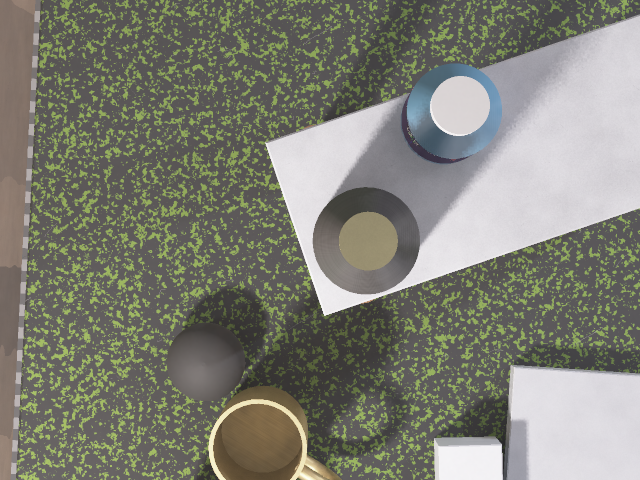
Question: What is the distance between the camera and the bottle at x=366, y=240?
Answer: 94 centimeters

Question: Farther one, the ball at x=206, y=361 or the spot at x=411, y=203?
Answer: the ball at x=206, y=361

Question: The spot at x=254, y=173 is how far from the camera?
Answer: 136 centimeters

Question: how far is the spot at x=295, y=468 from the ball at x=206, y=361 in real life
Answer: 10 centimeters

